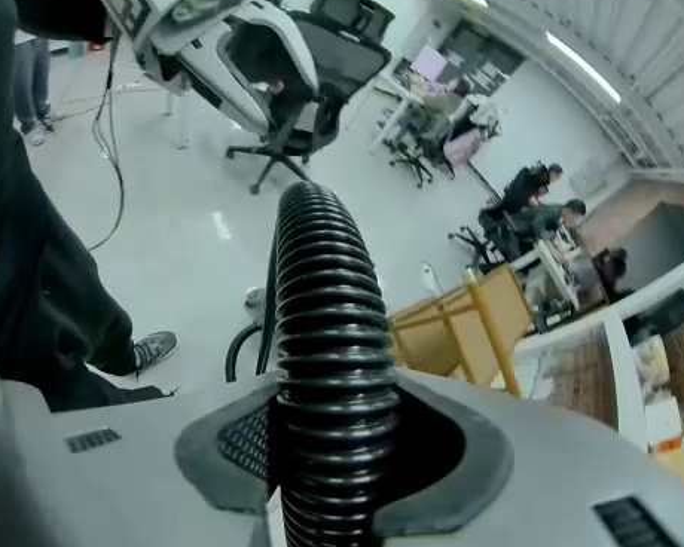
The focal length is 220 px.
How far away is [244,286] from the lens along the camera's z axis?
106.1 centimetres

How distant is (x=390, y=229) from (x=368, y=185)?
1.708ft

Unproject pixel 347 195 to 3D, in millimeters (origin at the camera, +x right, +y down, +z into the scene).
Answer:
(42, -634, 1765)

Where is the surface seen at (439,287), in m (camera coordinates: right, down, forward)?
(0.786, 0.120, 1.740)

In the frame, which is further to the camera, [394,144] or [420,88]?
[394,144]

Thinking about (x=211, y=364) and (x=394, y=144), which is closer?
(x=211, y=364)

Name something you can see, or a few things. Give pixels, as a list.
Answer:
- hose (326, 314)

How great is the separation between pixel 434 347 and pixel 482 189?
14.732 feet

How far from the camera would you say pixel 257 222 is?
49.73 inches

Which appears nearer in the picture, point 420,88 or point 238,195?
point 238,195

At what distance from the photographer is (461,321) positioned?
58.1cm

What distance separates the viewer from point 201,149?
4.292ft

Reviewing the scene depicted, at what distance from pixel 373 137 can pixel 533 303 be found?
259.0cm

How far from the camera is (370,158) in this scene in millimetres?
2282

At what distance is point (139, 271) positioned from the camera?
0.835 metres

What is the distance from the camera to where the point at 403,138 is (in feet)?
8.681

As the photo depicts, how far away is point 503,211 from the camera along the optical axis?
1.706 meters

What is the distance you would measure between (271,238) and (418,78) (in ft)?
7.687
